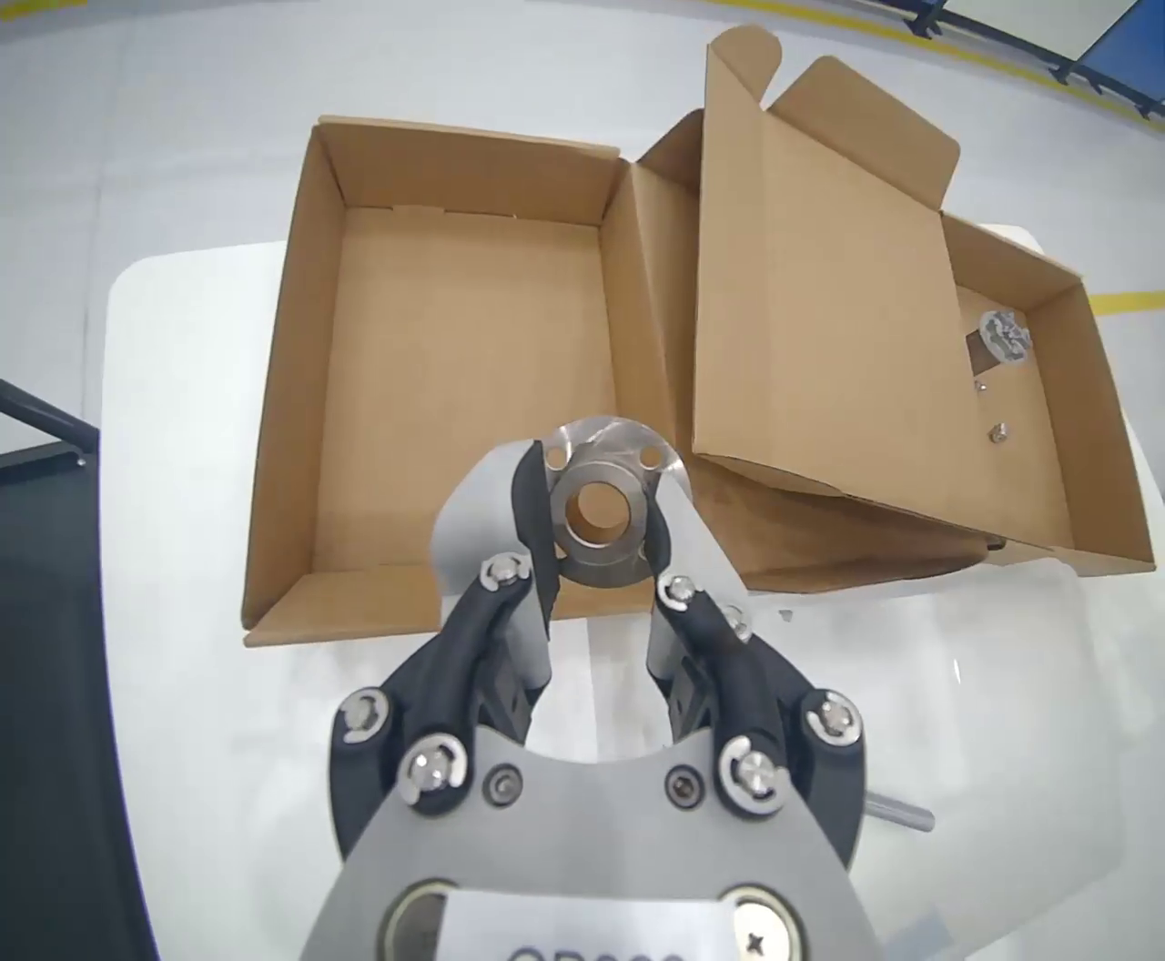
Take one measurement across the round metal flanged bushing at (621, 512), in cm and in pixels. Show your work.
Actual span ≈ 5.3 cm
Endpoints: (611, 417), (630, 585)
Span in pixels = √((630 − 611)² + (585 − 417)²) = 169 px
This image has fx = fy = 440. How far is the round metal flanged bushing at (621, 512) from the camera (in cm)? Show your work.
Distance from the camera = focal length × actual span ÷ span in pixels = 440 × 5.3 ÷ 169 = 13.8 cm
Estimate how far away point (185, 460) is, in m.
0.27
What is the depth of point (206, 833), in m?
0.23
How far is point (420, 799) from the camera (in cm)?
5.8
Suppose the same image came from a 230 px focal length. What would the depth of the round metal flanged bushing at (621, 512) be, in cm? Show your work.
Distance from the camera = focal length × actual span ÷ span in pixels = 230 × 5.3 ÷ 169 = 7.2 cm
